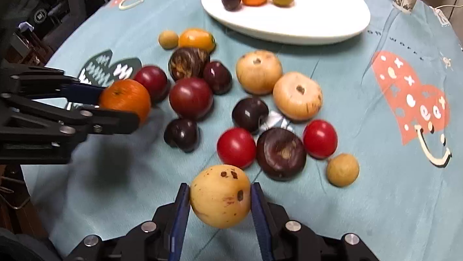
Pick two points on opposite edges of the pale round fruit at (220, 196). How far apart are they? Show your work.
Physical span ≈ 3.7 cm
Edge pixels: (220, 165), (220, 228)
Apparent span = 228 − 165 = 63 px
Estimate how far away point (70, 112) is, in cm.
9.4
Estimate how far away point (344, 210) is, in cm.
13.8
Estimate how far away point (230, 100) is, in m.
0.20
